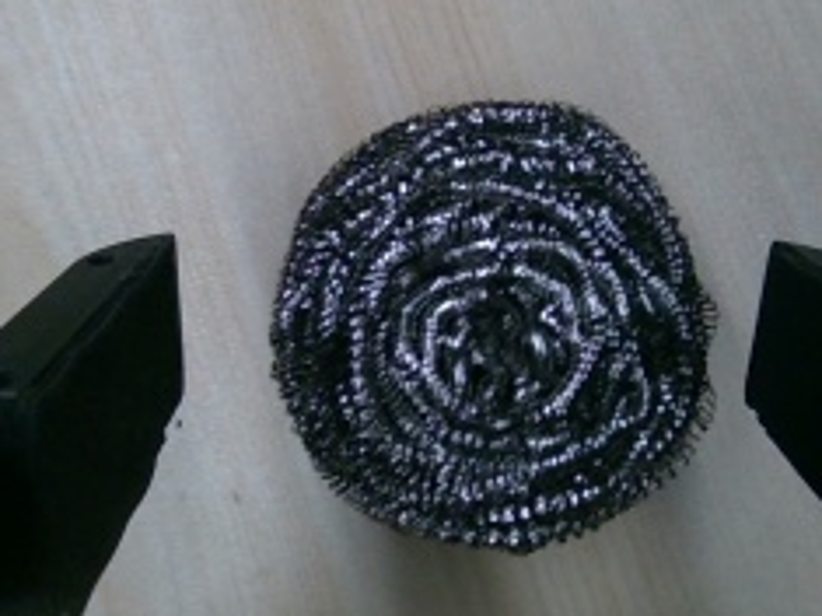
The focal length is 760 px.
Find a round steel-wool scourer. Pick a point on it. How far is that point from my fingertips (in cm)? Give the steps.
Where the fingertips would meet: at (450, 264), depth ≈ 11.2 cm
Round steel-wool scourer: at (498, 316), depth ≈ 9.3 cm
Forward = object depth − fingertip depth = 9.3 − 11.2 = -1.9 cm
Right of the fingertips ≈ 0.4 cm
Down from the fingertips ≈ 0.5 cm
Distance = √(forward² + right² + down²) = √((-1.9)² + 0.4² + 0.5²) = 2.0 cm
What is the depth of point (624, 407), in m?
0.092
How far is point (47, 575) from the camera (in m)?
0.066
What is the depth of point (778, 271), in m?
0.090
